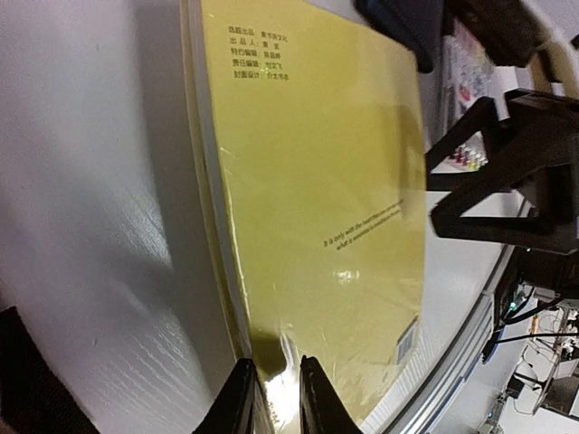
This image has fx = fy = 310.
Estimate the distance between the camera and pixel (x=162, y=365). Use cm.
Answer: 11.4 centimeters
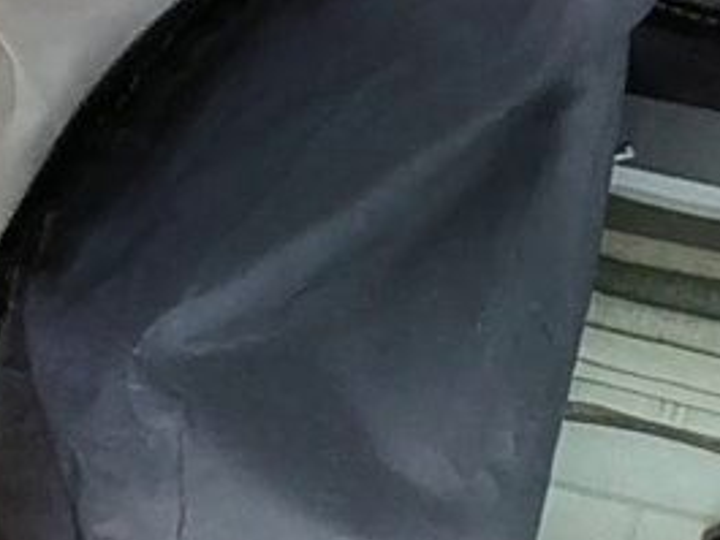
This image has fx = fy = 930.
Estimate the distance between the camera and pixel (x=419, y=199). Use cm.
Answer: 20.4 centimeters
